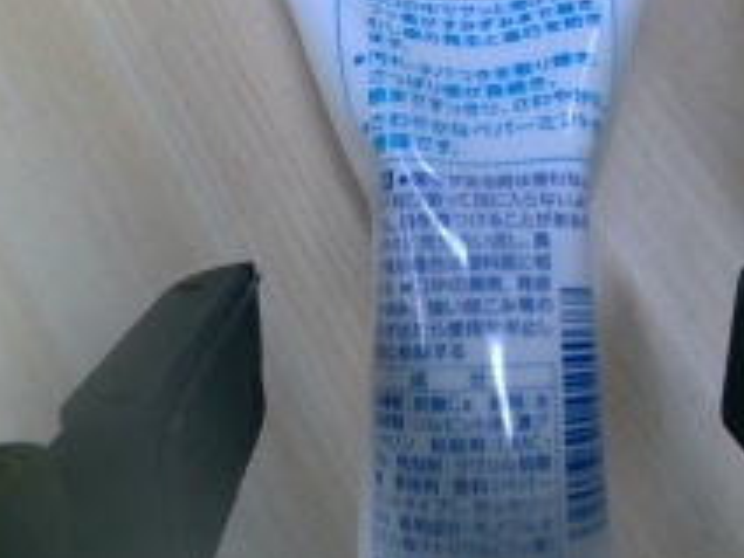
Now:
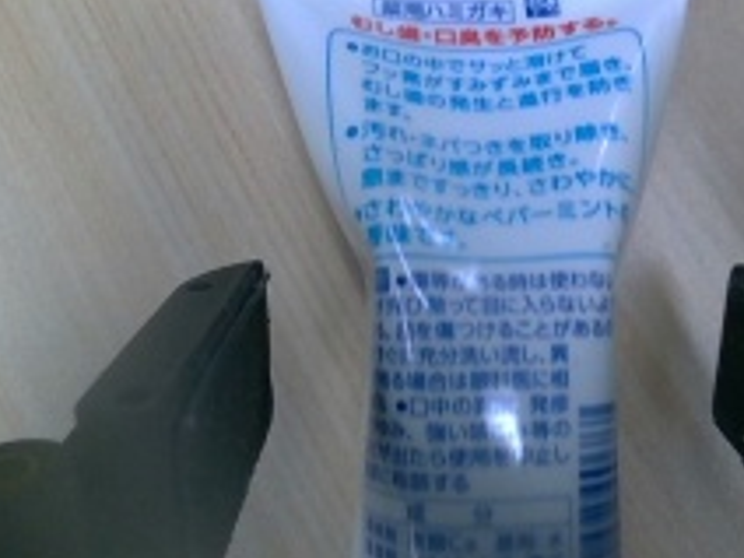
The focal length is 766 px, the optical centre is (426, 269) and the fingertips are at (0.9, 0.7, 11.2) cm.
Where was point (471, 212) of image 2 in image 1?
[463, 126]
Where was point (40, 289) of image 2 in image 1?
[75, 228]
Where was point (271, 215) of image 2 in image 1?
[283, 155]
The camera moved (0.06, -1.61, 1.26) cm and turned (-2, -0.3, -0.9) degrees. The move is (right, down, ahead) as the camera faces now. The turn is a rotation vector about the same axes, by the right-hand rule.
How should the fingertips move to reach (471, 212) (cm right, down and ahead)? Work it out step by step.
Same point in image 1: (463, 126)
Lens distortion: small
Corrected for the turn = (463, 126) rotated by (2, 0.3, 0.9) degrees = (470, 99)
Disparity in y = 99 − 212 = -113 px
Pixels from centre = 99 − 269 = -170 px
Depth = (focal length × move down − pixels from centre × move ahead) / disparity = (766 × (-1.61) − (-170) × 1.26) / (-113) = (-1233.26 − (-214.2)) / (-113) = -1019.06 / (-113) = 9.0 cm
Right of the camera = (x − centre x) × depth / focal length = (471 − 426) × 9.0 / 766 = 0.5 cm
Down from the camera = (y − centre y) × depth / focal length = (212 − 269) × 9.0 / 766 = -0.7 cm
From the fingertips = (right, down, depth) − fingertips = (0.5, -0.7, 9.0) − (0.9, 0.7, 11.2) = (-0.4, -1.4, -2.2) cm
Between the fingers? no
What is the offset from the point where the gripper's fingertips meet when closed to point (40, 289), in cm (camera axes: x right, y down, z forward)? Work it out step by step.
Same point in image 1: (75, 228)
Lens distortion: small
Corrected for the turn = (75, 228) rotated by (2, 0.3, 0.9) degrees = (80, 196)
Disparity in y = 196 − 289 = -93 px
Pixels from centre = 196 − 269 = -73 px
Depth = (focal length × move down − pixels from centre × move ahead) / disparity = (766 × (-1.61) − (-73) × 1.26) / (-93) = (-1233.26 − (-91.98)) / (-93) = -1141.28 / (-93) = 12.3 cm
Right of the camera = (x − centre x) × depth / focal length = (40 − 426) × 12.3 / 766 = -6.2 cm
Down from the camera = (y − centre y) × depth / focal length = (289 − 269) × 12.3 / 766 = 0.3 cm
From the fingertips = (right, down, depth) − fingertips = (-6.2, 0.3, 12.3) − (0.9, 0.7, 11.2) = (-7.1, -0.4, 1.1) cm
Between the fingers? no
